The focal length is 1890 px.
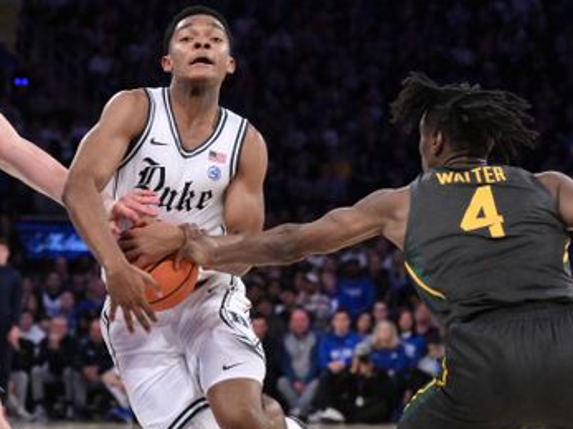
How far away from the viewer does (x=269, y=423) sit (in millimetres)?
6214

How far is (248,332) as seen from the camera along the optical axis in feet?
21.6

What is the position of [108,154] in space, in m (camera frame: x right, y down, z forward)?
(-0.61, -0.21, 6.43)

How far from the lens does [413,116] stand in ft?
19.0

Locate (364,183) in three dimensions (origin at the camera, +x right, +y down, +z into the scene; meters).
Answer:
(1.20, -0.47, 29.32)

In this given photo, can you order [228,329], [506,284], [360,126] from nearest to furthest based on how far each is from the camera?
1. [506,284]
2. [228,329]
3. [360,126]

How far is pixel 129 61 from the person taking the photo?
30794 mm

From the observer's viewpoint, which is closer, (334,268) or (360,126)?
(334,268)

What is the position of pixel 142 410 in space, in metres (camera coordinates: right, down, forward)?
(-0.50, 0.68, 6.49)

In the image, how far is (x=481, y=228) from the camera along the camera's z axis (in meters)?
5.51

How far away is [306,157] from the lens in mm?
29376

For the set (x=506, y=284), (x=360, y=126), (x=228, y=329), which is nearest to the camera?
(x=506, y=284)

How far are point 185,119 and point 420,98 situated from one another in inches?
43.4

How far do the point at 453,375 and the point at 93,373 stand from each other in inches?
607

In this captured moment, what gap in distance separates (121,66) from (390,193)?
25.5 meters

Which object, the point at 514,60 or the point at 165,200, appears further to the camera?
the point at 514,60

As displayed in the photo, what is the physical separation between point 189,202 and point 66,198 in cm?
49

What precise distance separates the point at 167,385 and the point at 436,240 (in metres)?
1.35

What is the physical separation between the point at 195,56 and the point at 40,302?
655 inches

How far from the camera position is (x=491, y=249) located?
216 inches

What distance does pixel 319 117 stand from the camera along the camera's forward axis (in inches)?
1210

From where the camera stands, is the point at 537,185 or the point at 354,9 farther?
the point at 354,9

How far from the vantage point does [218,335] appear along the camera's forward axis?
6466mm
